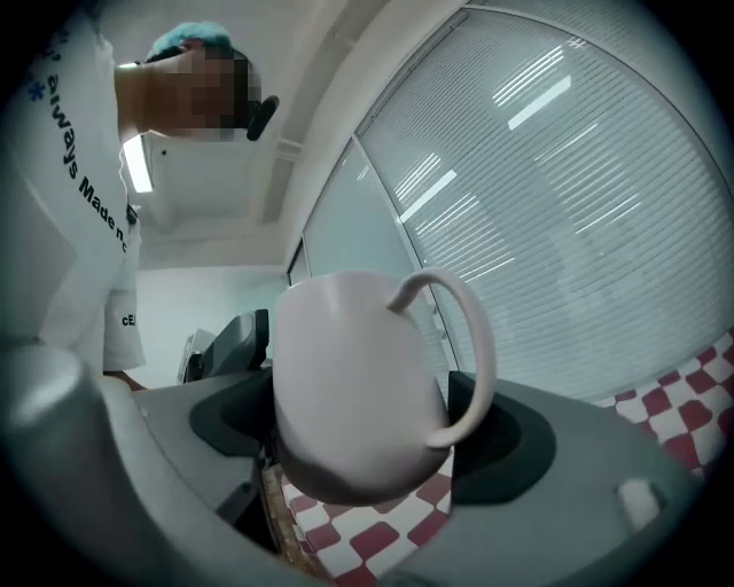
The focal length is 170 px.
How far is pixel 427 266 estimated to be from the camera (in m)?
0.655

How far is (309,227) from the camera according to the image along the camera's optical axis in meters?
1.638

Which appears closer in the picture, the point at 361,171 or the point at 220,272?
the point at 361,171

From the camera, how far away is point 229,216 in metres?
2.241

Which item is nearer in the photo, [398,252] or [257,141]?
[398,252]

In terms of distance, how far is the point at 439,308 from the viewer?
61.3 cm

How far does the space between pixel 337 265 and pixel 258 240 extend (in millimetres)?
2107

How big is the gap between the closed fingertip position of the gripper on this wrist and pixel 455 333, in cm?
58.2

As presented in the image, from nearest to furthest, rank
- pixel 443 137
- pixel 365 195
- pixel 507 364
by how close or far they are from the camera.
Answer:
pixel 507 364
pixel 443 137
pixel 365 195

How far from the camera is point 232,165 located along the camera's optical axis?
1.587 meters

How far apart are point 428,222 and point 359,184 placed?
558mm

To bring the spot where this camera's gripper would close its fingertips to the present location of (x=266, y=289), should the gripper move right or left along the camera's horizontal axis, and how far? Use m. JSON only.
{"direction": "left", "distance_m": 1.355}

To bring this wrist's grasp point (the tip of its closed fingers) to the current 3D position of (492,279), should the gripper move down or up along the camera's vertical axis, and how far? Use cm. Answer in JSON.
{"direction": "up", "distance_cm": 8.7}

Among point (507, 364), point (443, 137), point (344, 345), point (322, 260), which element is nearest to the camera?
point (344, 345)

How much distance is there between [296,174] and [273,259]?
1.292 meters

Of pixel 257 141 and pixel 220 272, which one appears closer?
pixel 257 141

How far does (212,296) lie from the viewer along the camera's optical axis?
5.859 feet

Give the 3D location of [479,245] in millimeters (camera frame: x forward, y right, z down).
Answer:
(493, 370, -142)

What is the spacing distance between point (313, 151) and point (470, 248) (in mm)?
1806

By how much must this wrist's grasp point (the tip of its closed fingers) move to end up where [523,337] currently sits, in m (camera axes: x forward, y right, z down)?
(0.289, 0.471, 0.087)

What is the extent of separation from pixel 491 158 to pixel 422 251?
416 millimetres

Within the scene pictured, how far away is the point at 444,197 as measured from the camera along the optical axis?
0.570 m

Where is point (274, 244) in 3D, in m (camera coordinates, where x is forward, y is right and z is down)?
(2.620, -1.480, -0.743)

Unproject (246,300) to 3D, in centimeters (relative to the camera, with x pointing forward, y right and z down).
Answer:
(201.5, -155.4, 14.3)

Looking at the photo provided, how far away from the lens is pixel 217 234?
2.150m

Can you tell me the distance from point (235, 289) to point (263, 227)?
1230mm

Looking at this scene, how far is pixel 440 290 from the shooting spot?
24.13 inches
